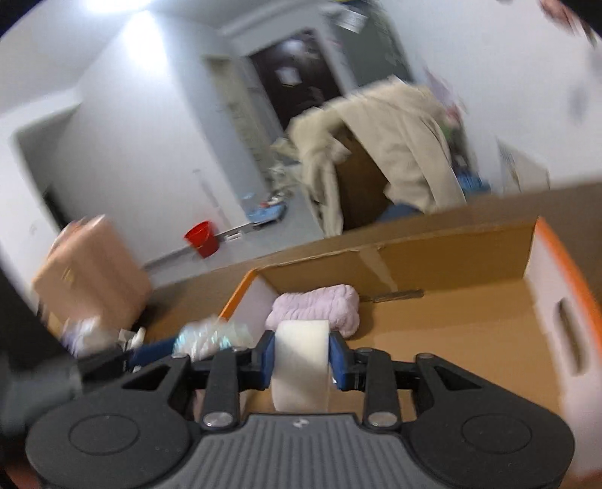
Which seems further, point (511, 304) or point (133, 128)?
point (133, 128)

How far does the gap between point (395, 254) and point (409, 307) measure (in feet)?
0.194

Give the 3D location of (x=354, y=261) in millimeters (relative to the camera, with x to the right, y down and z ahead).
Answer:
(53, -10, 289)

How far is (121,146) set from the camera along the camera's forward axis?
2.359 m

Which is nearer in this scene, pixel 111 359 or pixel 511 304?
pixel 111 359

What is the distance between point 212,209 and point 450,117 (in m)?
2.322

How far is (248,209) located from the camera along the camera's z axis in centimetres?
281.3

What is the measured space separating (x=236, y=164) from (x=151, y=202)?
3.473 ft

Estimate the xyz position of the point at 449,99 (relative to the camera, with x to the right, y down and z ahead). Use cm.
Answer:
(94.6, -110.5, 137.3)

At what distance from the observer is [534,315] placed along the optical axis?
0.194 m

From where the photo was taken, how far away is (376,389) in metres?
0.071

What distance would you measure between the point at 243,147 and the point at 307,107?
163.6 centimetres

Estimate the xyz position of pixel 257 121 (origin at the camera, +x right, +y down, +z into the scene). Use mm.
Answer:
(-637, -2101, 3493)

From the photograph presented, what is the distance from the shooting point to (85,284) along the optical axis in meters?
0.399

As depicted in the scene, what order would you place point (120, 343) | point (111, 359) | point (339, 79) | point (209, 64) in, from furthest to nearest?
point (339, 79), point (209, 64), point (120, 343), point (111, 359)

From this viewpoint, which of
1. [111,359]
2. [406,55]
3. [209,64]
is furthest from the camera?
[209,64]

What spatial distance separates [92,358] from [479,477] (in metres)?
0.227

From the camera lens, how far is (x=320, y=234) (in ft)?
7.132

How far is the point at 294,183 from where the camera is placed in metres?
3.465

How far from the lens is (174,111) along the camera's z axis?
2.108 metres

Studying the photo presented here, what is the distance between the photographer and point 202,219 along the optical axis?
9.227 ft

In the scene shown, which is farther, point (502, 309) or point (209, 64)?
point (209, 64)

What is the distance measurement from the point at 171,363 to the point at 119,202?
3.613 meters
